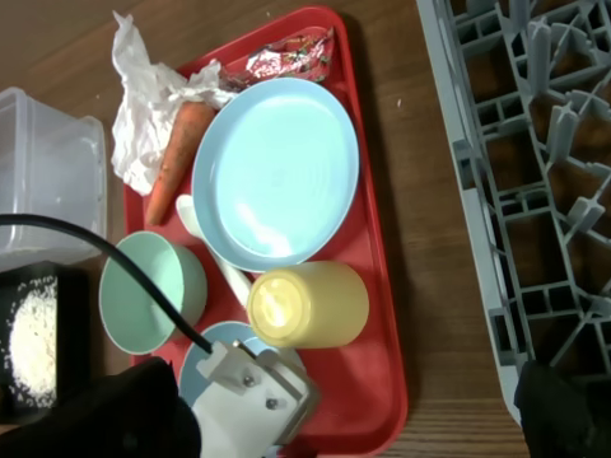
Q1. To slide the white tissue seen at (159, 89) until it touches the yellow cup seen at (309, 304), which way, left or right, must the white tissue seen at (159, 89) be pushed as seen in the image?
Options: left | right
A1. right

Q2. Would shifting the yellow cup seen at (309, 304) to the left, in the camera's view, reduce its clearance from the white tissue seen at (159, 89)?
Options: no | yes
A2. yes

